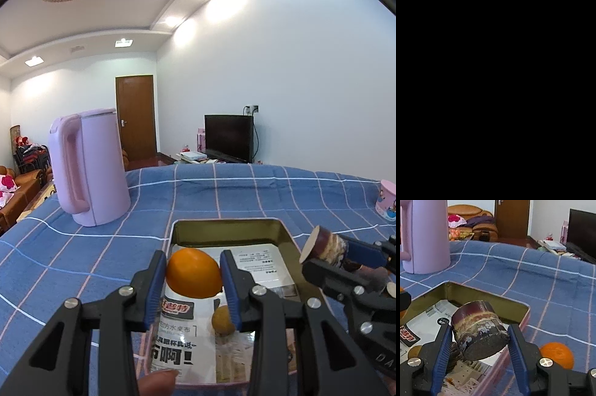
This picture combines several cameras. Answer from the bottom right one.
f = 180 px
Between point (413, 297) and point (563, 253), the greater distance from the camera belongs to point (563, 253).
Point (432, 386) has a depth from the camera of 6.7 centimetres.
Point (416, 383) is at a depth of 6.7 centimetres.
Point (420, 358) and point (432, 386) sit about 1.7 centimetres from each other.
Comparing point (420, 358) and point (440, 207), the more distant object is point (440, 207).
